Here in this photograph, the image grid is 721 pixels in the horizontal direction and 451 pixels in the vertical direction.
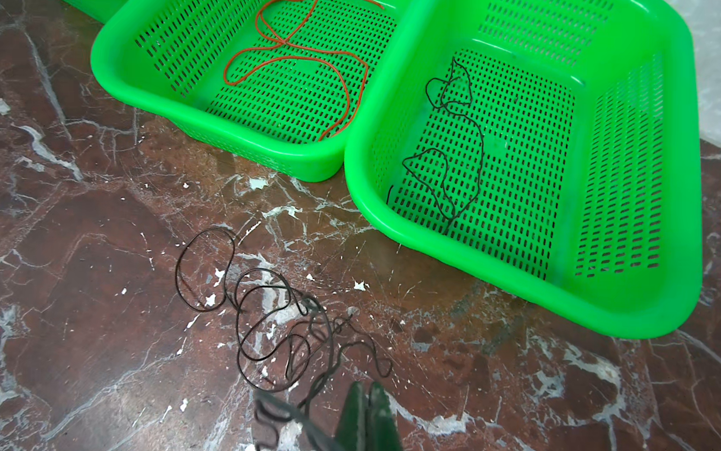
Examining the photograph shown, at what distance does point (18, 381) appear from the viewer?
24.9 cm

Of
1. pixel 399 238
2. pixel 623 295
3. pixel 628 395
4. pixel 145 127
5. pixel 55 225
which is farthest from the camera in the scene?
pixel 145 127

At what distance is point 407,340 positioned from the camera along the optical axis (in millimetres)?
270

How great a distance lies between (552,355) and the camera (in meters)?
0.27

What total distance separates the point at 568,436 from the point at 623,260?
0.15m

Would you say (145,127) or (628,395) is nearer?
(628,395)

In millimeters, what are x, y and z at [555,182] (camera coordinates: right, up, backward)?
(223, 46, -333)

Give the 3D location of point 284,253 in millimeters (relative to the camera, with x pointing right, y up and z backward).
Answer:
(-78, -27, -298)

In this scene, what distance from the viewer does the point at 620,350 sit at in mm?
272

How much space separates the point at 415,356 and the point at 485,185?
7.42 inches

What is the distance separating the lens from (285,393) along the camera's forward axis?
0.823ft

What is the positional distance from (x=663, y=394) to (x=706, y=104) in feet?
1.19

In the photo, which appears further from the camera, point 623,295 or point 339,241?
point 339,241

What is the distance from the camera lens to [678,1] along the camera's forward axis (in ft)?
1.09

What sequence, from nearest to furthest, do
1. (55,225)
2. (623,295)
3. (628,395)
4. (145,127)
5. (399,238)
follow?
1. (399,238)
2. (623,295)
3. (628,395)
4. (55,225)
5. (145,127)

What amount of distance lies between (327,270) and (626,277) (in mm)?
254

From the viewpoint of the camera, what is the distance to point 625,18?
33.1 cm

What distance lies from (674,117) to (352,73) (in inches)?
13.08

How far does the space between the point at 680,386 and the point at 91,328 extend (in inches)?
21.13

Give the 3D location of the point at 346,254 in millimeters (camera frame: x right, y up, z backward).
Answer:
(-14, -28, -300)

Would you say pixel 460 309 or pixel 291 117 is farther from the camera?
pixel 291 117

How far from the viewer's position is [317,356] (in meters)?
0.26

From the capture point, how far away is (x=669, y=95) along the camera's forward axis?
0.902ft
